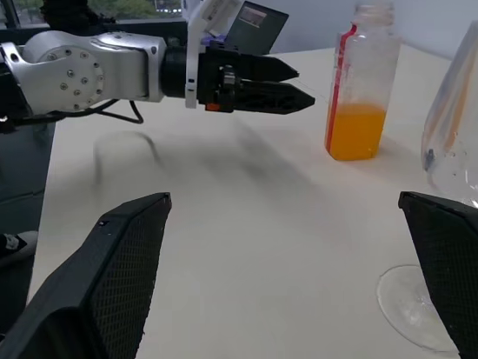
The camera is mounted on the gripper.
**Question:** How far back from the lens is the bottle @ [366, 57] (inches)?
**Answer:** Approximately 12.7 inches.

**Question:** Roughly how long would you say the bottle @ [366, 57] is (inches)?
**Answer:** About 6.4 inches.

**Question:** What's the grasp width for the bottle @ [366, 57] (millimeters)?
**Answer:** Around 61 millimeters across.

